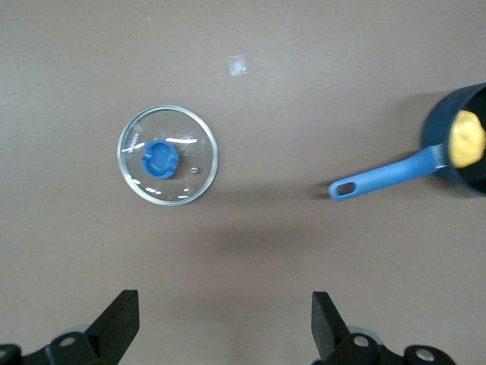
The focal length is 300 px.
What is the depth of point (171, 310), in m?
0.569
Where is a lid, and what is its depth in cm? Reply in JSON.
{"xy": [168, 147], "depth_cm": 46.1}
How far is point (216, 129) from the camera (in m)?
0.496
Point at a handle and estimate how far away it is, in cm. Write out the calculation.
Location: (426, 161)
Edges: (331, 197), (442, 155)
Size in pixels = sqrt((442 - 331)**2 + (197 - 155)**2) = 119 px
True size ~ 17.1 cm
Distance from the camera = focal length * true size / size in pixels = 300 * 17.1 / 119 = 43.1 cm
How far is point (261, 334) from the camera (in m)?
0.569
